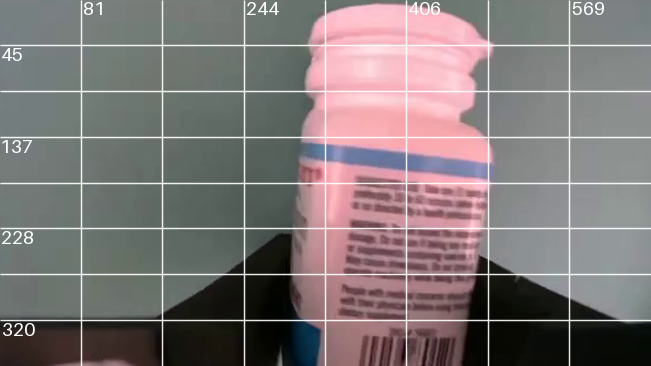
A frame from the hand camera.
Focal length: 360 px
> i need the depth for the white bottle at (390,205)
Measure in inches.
2.6 inches
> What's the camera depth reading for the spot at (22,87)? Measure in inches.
3.4 inches
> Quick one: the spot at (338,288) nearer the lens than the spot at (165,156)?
yes
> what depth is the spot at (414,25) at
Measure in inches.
2.6 inches
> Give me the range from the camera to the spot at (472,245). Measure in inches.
2.8 inches
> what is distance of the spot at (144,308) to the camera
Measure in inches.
4.2 inches
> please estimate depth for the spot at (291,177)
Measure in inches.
4.3 inches
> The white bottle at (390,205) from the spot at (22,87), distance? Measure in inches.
3.7 inches
